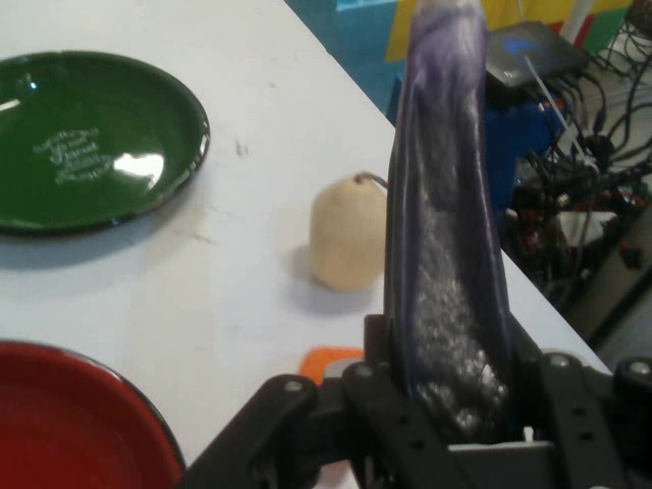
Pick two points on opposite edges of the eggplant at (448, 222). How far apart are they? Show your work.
Physical size ≈ 2.8 cm
Edge pixels: (388, 227), (492, 219)
Size in pixels = sqrt((492 - 388)^2 + (227 - 219)^2) = 104 px
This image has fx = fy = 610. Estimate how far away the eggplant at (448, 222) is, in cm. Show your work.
Depth = focal length * physical size / size in pixels = 610 * 2.8 / 104 = 16.4 cm
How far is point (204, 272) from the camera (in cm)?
45.8
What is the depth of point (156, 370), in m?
0.401
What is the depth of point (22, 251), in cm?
44.8
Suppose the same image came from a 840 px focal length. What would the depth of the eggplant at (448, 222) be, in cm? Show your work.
Depth = focal length * physical size / size in pixels = 840 * 2.8 / 104 = 22.6 cm
